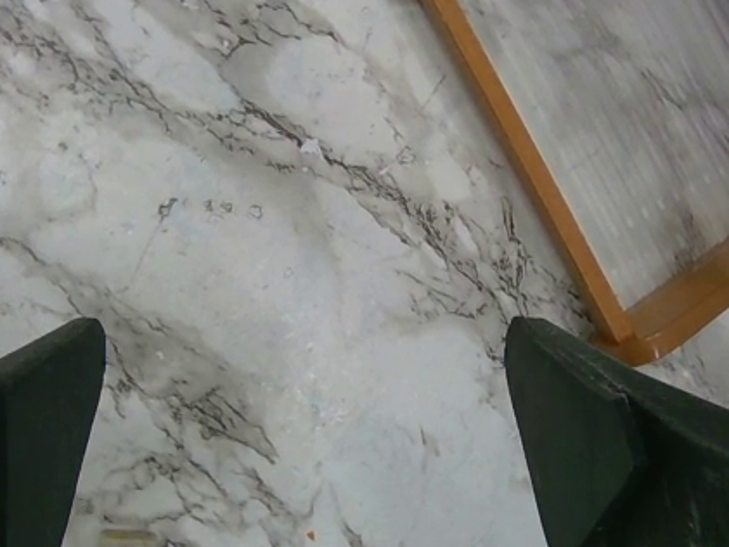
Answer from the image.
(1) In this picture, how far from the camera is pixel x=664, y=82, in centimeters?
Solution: Approximately 35.0 centimeters
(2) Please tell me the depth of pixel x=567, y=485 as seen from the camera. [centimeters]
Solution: Approximately 11.7 centimeters
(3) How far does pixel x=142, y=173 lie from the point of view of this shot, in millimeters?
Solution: Approximately 267 millimeters
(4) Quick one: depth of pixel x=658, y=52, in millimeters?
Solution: Approximately 350 millimeters
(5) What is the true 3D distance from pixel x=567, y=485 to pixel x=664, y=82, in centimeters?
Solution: Approximately 29.4 centimeters
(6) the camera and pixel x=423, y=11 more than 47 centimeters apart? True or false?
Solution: False
